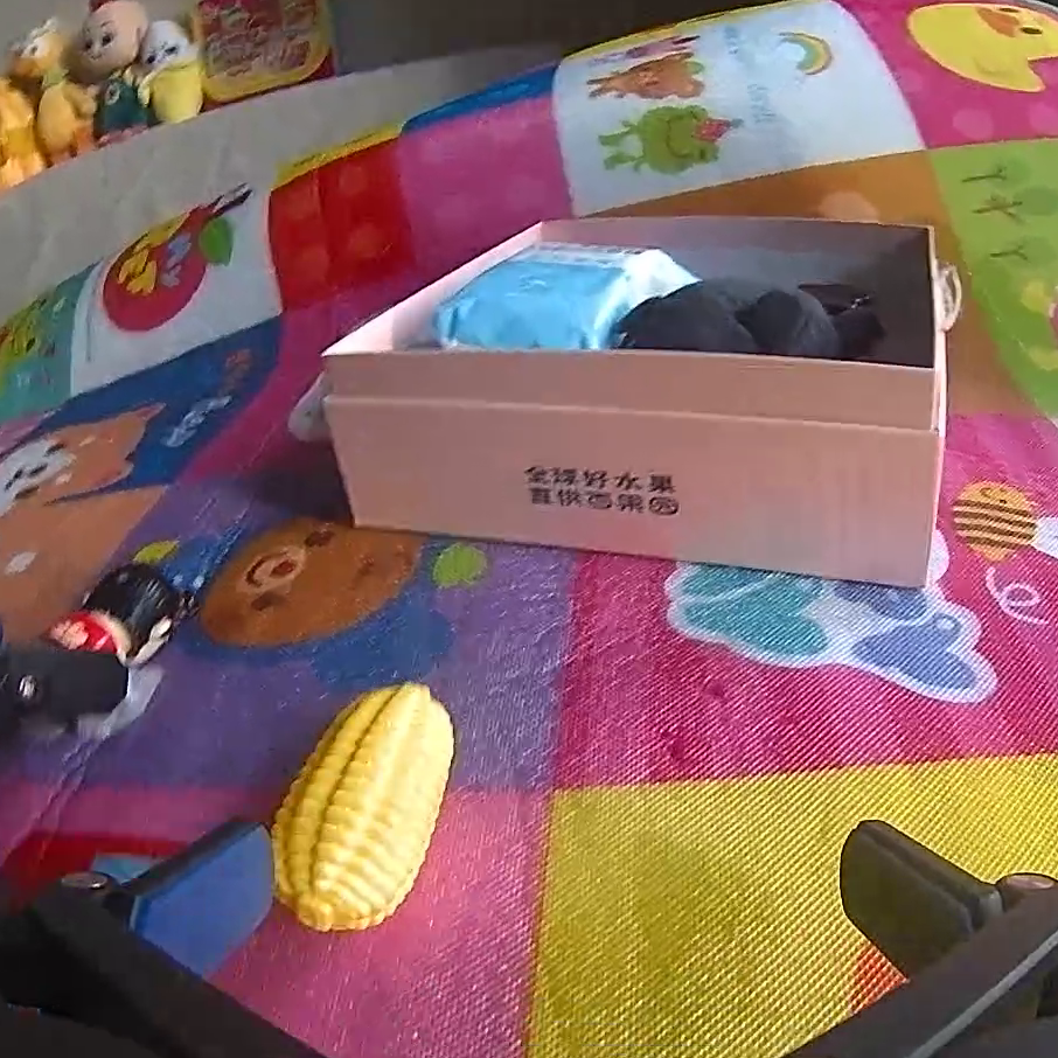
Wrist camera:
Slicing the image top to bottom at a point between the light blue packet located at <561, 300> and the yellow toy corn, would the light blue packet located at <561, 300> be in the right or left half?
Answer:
right
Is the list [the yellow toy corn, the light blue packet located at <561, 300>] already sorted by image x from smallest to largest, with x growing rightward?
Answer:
yes
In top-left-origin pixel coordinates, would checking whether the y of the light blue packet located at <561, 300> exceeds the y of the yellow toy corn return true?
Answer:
no
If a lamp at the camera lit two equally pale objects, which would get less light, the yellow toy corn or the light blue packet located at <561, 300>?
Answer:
the light blue packet
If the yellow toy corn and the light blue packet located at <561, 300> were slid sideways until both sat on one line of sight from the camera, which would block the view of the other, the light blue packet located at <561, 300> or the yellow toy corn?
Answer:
the yellow toy corn
